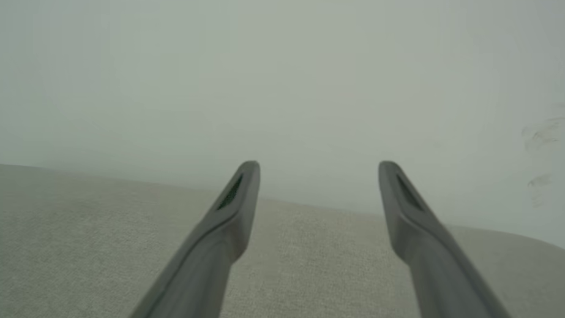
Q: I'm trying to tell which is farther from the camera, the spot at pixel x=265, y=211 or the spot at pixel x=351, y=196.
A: the spot at pixel x=351, y=196
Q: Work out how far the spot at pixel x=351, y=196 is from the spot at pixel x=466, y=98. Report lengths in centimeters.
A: roughly 29.3 centimetres
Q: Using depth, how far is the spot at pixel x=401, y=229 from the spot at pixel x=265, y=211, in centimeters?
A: roughly 37.6 centimetres
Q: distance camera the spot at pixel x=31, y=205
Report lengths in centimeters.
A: roughly 44.6 centimetres
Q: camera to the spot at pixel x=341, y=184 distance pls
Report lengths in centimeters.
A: roughly 62.0 centimetres
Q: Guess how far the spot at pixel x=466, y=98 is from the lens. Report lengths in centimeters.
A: roughly 49.9 centimetres
